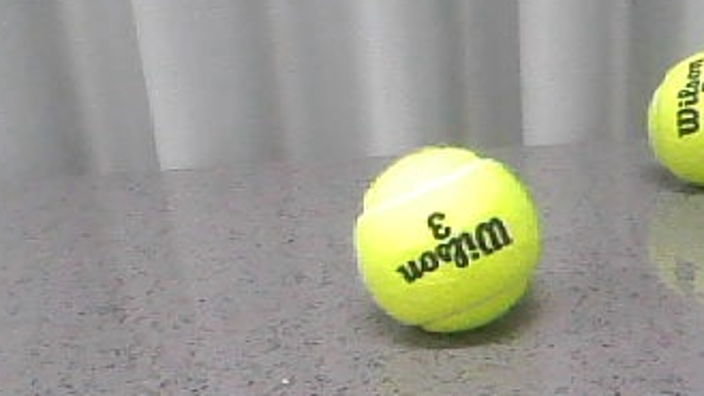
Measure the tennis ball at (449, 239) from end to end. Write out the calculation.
Real span: about 6.5 cm
Edges: (354, 239), (538, 239)
Span in pixels = 538 - 354 = 184 px
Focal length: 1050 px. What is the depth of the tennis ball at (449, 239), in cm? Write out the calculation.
Distance from the camera = focal length * real span / span in pixels = 1050 * 6.5 / 184 = 37.1 cm
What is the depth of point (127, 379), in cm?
37.2
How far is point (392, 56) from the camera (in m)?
0.623
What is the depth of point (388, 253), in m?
0.362
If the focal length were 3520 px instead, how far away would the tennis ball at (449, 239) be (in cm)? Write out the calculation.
Distance from the camera = focal length * real span / span in pixels = 3520 * 6.5 / 184 = 124.3 cm
